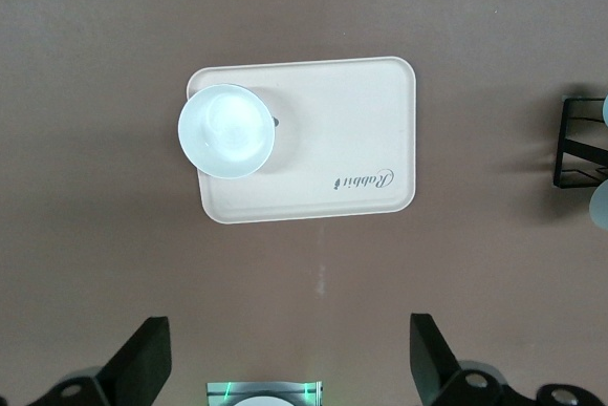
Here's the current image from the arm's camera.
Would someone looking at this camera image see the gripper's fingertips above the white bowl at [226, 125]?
no
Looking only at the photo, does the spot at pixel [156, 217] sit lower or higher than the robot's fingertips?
higher
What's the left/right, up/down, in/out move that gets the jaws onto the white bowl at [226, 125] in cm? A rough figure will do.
left: 11, up: 9, forward: 39
